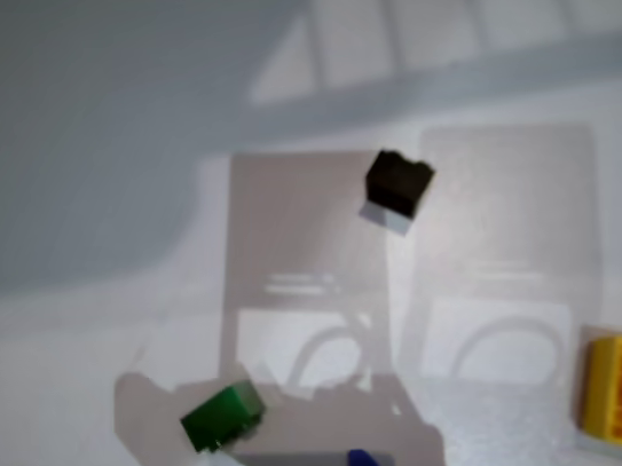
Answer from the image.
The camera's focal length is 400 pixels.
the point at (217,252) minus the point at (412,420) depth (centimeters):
3
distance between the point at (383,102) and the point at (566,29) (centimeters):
7
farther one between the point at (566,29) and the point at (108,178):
point at (108,178)
